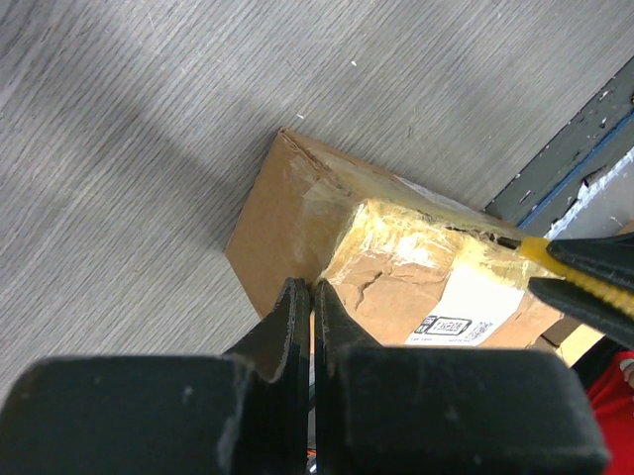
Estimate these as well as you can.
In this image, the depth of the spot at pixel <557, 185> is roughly 334 mm.
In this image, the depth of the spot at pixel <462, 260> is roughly 173 mm.
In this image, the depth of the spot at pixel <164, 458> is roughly 29 mm.
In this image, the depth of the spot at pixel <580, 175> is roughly 341 mm.
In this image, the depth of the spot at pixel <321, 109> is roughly 185 mm.
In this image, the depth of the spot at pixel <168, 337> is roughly 216 mm.
